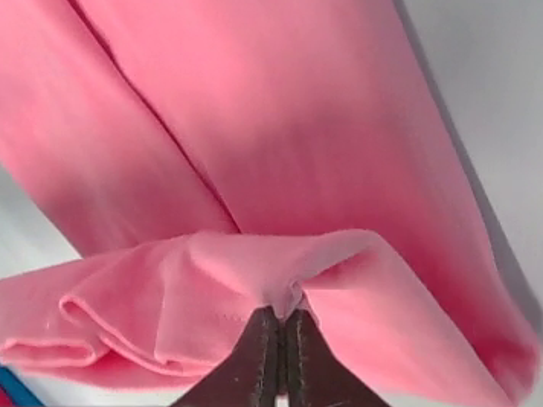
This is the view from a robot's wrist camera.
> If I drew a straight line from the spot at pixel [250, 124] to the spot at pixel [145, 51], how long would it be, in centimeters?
5
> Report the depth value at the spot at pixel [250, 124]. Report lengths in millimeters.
226
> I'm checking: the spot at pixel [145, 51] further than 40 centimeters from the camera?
Nope.
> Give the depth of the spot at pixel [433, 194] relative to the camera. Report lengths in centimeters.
21
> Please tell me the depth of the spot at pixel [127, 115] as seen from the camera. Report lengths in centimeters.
26
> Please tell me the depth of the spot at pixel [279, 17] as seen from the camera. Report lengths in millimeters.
195
